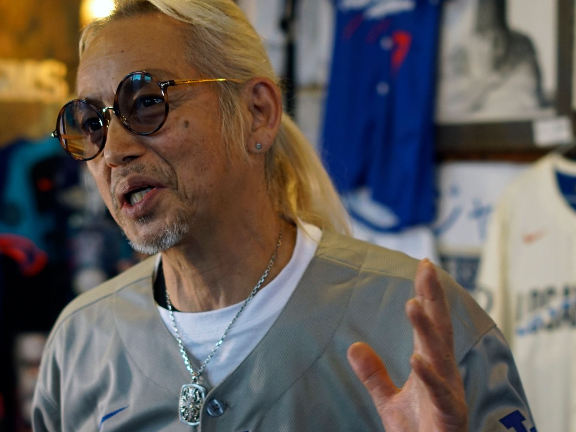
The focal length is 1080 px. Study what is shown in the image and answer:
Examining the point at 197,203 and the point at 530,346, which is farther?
the point at 530,346

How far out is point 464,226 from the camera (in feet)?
10.5

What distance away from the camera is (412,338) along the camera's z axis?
133 centimetres

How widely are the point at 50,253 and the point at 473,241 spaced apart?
149 centimetres

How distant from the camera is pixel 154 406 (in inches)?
54.8

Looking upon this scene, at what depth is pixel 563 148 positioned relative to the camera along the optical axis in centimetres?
289

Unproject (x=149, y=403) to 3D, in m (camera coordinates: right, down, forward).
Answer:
(-0.18, 0.24, 1.40)

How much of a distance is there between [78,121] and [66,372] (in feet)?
1.19

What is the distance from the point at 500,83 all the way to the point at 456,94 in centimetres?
16

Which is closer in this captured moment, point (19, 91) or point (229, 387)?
point (229, 387)

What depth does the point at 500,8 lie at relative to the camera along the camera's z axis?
3056mm

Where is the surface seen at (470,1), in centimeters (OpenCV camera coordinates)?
(52, -61, 315)

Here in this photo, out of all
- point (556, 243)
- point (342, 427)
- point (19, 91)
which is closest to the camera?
point (342, 427)

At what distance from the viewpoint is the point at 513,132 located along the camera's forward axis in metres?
3.02

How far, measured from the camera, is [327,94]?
345 cm

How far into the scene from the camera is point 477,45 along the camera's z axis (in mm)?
3112

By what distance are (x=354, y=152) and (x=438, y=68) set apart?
366 millimetres

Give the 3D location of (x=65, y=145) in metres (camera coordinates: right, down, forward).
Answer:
(-0.30, -0.09, 1.47)

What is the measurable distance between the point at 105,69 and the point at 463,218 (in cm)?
197

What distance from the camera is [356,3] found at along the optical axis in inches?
134

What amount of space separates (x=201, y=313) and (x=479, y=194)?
1862 mm

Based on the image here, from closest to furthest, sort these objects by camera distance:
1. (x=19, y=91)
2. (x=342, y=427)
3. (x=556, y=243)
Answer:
1. (x=342, y=427)
2. (x=556, y=243)
3. (x=19, y=91)
